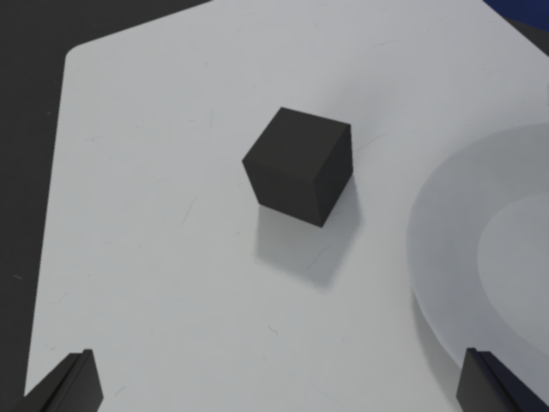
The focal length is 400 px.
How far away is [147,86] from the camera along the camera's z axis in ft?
1.346

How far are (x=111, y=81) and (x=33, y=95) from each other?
0.318ft

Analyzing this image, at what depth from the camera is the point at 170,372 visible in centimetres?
24.0

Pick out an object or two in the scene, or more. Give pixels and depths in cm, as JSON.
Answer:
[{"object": "block", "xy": [300, 165], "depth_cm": 24.2}]

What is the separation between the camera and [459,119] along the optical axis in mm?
306

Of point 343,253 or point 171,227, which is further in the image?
point 171,227

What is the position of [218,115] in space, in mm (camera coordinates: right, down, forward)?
(-51, -83, 363)

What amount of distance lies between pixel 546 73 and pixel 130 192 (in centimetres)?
34.8

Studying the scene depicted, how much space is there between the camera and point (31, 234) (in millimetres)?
326

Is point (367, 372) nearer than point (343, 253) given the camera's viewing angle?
Yes

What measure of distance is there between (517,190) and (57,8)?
0.615 meters

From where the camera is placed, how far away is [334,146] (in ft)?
0.807

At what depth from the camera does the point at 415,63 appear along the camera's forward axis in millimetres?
351

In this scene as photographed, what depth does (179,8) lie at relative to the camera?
49.2 centimetres

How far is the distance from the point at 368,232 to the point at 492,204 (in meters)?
0.079

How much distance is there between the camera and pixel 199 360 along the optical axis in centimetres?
24.1

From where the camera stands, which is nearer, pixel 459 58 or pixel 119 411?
pixel 119 411

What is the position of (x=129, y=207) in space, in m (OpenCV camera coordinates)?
(-0.117, 0.001, 0.321)
